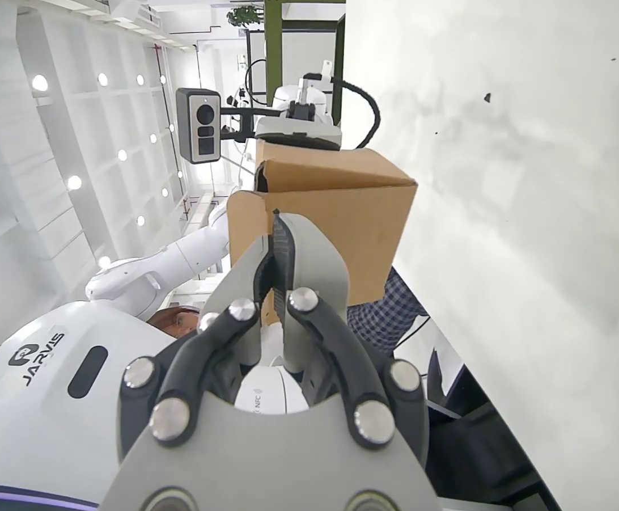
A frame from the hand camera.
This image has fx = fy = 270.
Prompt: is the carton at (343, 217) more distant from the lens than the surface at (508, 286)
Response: nope

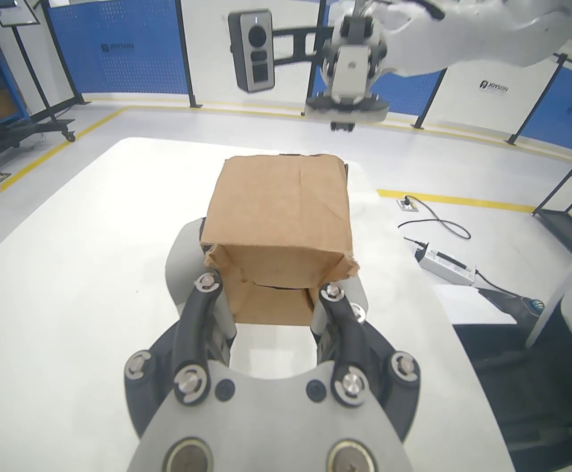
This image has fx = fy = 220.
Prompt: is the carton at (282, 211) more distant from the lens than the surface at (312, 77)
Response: nope

